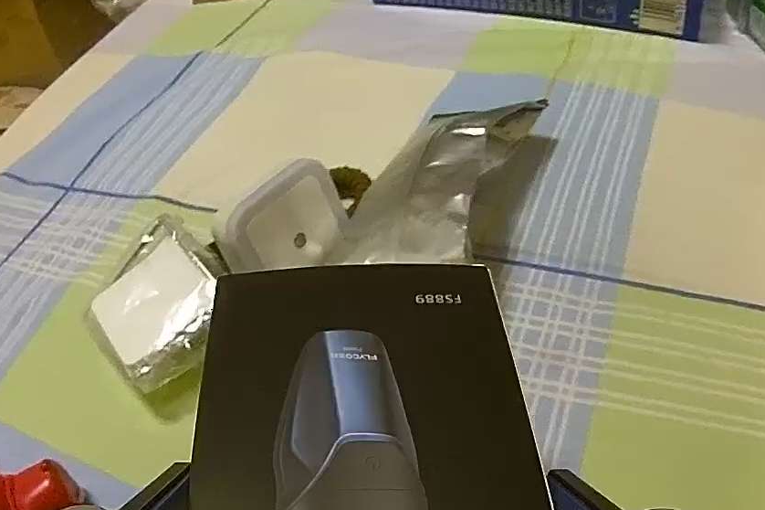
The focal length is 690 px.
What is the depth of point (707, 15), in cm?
49.4
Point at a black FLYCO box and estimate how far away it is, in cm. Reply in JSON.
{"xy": [372, 506], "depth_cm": 12.3}
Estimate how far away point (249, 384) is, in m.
0.149
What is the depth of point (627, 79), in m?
0.439
